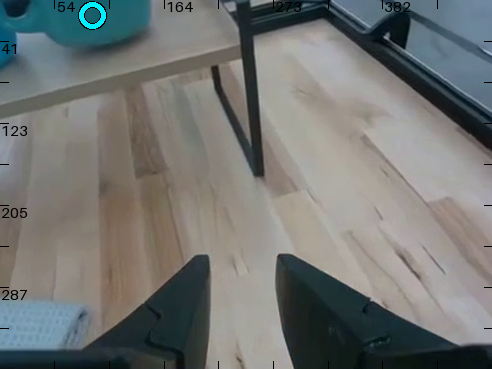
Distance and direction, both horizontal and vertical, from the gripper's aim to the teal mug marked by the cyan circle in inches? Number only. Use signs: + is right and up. -4, 3
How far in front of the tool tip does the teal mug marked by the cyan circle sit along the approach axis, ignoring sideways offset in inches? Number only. 10
